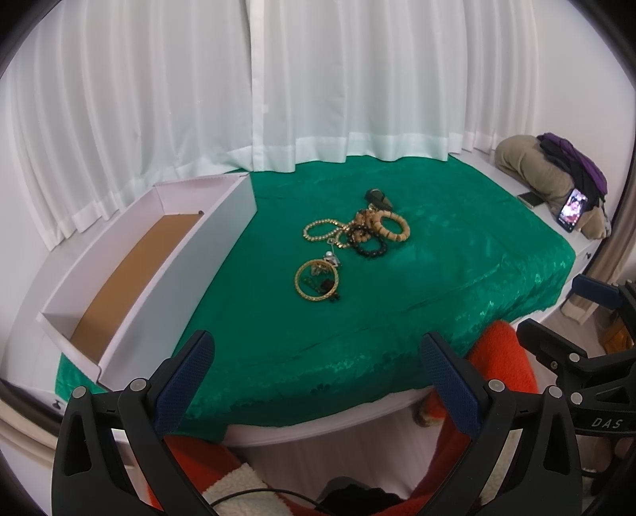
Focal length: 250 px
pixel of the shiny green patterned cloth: <437, 278>
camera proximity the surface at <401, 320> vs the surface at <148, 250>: the surface at <401, 320>
